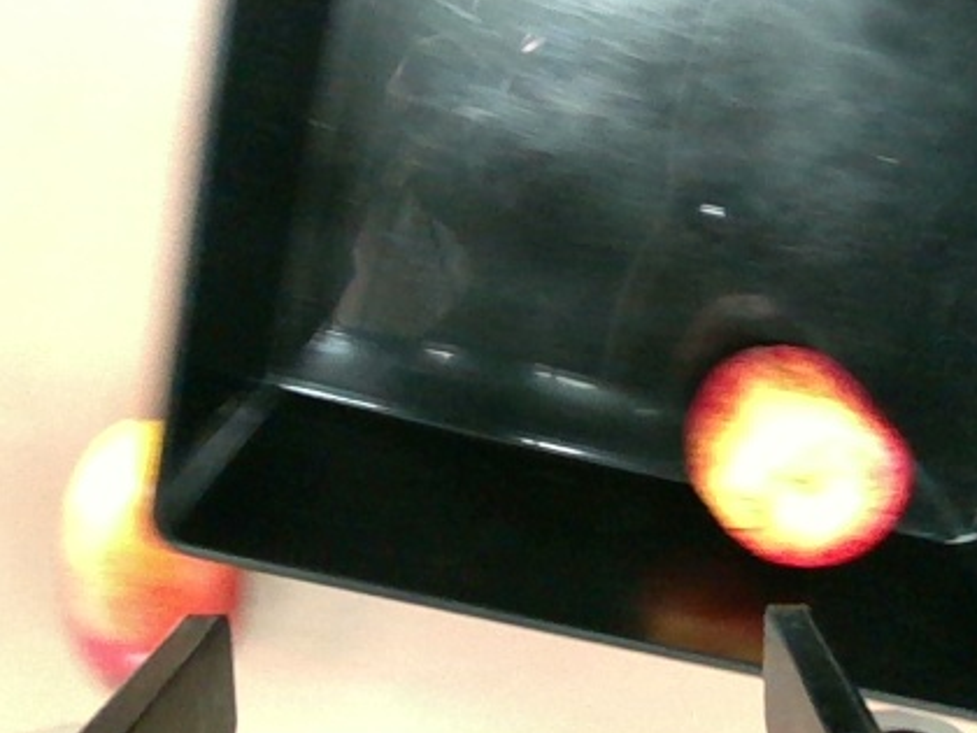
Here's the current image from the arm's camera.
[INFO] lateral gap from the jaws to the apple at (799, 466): 0.088 metres to the right.
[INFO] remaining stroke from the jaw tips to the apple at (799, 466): 0.132 metres.
